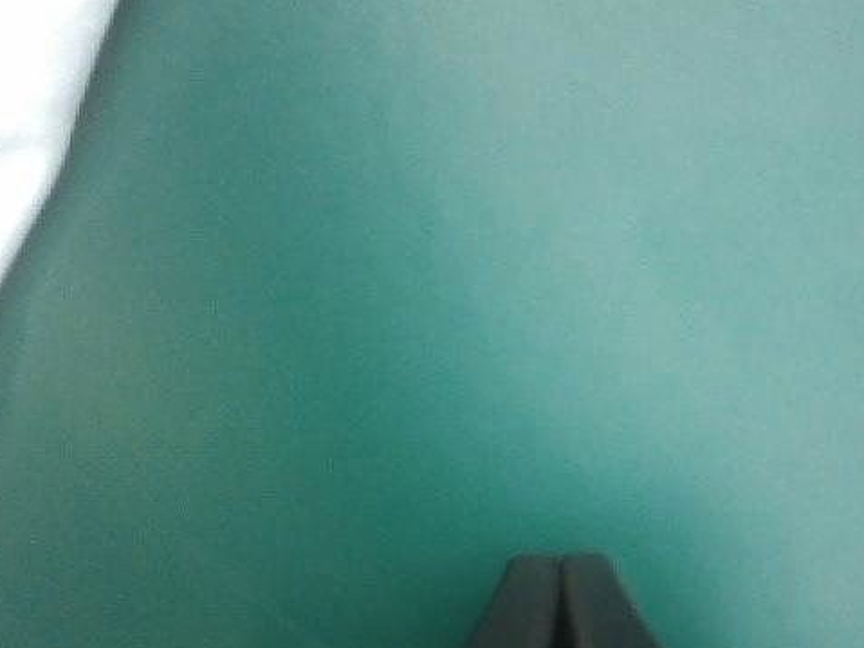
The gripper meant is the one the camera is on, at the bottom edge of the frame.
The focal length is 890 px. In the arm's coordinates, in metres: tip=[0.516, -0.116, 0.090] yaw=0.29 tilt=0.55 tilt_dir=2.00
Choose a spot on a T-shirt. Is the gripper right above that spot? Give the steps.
T-shirt: pixel (31, 105)
Spot straight below the gripper: (571, 617)
Error right in the picture ≈ -0.084 m
Error up in the picture ≈ 0.081 m
Picture right, in the arm's axes = (cos(yaw), sin(yaw)) = (cos(0.29), sin(0.29)) = (0.958, 0.286)
Picture up, in the arm's axes = (-sin(yaw), cos(yaw)) = (-0.286, 0.958)
Move = error right * picture right + error up * picture up = -0.084 * (0.958, 0.286) + 0.081 * (-0.286, 0.958) = (-0.104, 0.054) m
Target = tip + move = (0.516, -0.116) + (-0.104, 0.054) = (0.412, -0.062) m
Length of the move = sqrt((-0.104)^2 + 0.054^2) = 0.117 m
Lined up (within 0.02 m)? 0.117 >= 0.02, so no
